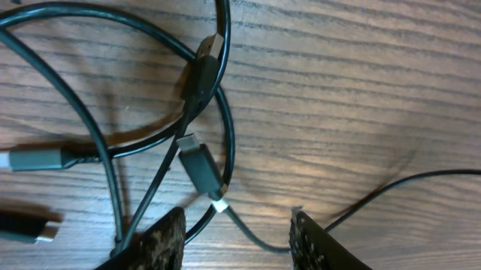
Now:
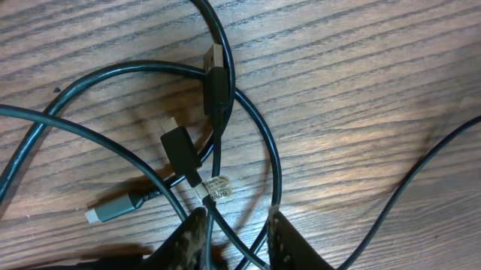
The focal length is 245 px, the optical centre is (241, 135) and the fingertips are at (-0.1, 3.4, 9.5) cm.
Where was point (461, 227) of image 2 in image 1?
out of view
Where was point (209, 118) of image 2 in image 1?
[183, 103]
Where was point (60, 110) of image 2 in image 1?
[12, 25]
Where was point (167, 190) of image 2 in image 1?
[108, 161]
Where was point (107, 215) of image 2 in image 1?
[23, 165]
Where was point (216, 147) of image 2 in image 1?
[179, 134]
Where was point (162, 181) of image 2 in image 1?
[106, 149]
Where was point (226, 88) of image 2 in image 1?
[212, 81]
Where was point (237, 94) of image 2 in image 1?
[217, 91]
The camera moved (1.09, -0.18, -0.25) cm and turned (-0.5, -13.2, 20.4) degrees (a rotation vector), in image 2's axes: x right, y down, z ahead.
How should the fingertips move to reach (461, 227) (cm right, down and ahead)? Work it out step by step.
Match in image 1: out of view, so can't triangulate
Estimated depth: about 18.2 cm
Right of the camera: about 16.6 cm
Down from the camera: about 7.0 cm
Offset = (right, down, depth) - fingertips = (16.6, 7.0, 18.2) - (-0.1, 3.4, 9.5) = (16.7, 3.6, 8.7) cm
Between the fingers? no
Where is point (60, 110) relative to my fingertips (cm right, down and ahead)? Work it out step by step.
Match in image 1: (12, 25)
Lens distortion: small
Corrected for the turn = (12, 25) rotated by (0.5, 13.2, -20.4) degrees = (80, 105)
Disparity in x = 80 - 60 = 20 px
Pixels from centre = 80 - 241 = -161 px
Depth = (focal length * move right - pixels from centre * move ahead) / disparity = (245 * 1.09 - (-161) * (-0.25)) / 20 = (267.05 - 40.25) / 20 = 226.8 / 20 = 11.3 cm
Right of the camera: about -8.5 cm
Down from the camera: about -1.2 cm
Offset = (right, down, depth) - fingertips = (-8.5, -1.2, 11.3) - (-0.1, 3.4, 9.5) = (-8.4, -4.6, 1.8) cm
Between the fingers? no
